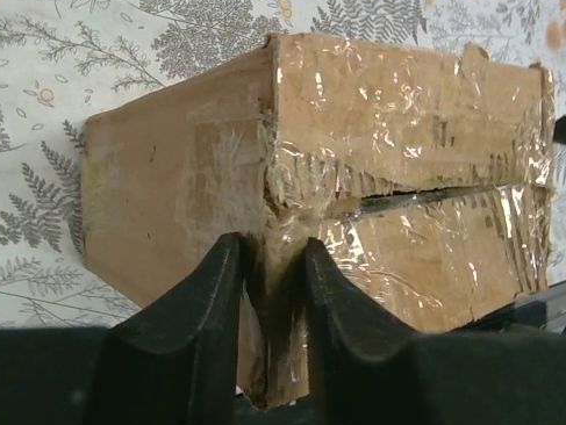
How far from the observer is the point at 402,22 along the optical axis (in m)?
0.448

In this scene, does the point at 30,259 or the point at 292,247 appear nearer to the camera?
the point at 292,247

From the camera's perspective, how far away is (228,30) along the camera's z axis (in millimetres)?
348

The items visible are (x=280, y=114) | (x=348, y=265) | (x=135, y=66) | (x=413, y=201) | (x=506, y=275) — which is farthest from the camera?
(x=135, y=66)

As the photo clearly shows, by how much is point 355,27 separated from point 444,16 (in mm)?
130

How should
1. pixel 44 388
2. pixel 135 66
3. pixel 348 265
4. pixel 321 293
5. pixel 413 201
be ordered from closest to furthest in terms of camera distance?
1. pixel 44 388
2. pixel 321 293
3. pixel 348 265
4. pixel 413 201
5. pixel 135 66

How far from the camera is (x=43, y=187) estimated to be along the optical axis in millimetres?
290

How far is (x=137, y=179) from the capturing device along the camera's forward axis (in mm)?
212

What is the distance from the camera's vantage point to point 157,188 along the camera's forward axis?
19.2cm

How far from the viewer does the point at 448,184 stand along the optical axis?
0.175 m

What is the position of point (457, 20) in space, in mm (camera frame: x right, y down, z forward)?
(193, -212, 493)

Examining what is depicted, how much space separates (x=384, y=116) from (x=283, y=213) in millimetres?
52

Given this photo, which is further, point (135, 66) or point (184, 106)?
point (135, 66)

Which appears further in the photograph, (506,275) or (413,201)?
(506,275)

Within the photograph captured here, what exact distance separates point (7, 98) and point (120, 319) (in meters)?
0.165

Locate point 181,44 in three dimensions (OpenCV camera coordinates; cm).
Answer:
(-7.5, -12.4, 32.9)

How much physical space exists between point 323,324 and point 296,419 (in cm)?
38.1

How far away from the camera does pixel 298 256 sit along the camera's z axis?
131 millimetres

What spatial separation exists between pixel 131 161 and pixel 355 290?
0.511 ft

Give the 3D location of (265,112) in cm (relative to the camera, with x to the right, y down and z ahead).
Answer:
(-0.5, -2.8, 12.6)

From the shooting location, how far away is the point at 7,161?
0.278 m

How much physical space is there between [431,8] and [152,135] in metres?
0.391

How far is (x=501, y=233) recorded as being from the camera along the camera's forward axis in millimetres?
204
